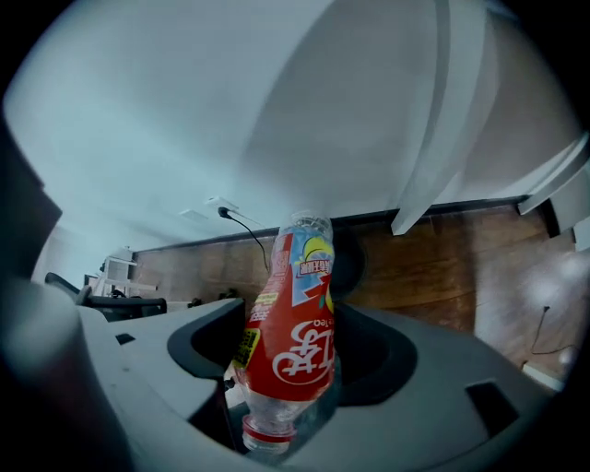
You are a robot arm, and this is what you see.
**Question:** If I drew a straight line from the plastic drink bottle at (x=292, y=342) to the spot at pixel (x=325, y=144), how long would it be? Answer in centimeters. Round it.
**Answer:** Roughly 30cm.

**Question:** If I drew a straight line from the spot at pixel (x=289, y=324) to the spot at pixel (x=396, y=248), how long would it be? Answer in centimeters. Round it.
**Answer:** Roughly 63cm.

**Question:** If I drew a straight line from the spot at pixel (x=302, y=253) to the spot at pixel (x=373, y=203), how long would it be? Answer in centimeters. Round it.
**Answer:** Roughly 44cm.

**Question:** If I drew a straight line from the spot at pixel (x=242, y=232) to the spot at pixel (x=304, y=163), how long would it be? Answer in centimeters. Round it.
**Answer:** Roughly 57cm.

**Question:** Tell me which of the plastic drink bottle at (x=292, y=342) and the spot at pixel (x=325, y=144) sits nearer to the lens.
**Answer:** Pretty sure it's the plastic drink bottle at (x=292, y=342).

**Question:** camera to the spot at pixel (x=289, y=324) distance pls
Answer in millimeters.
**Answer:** It's about 70mm away.

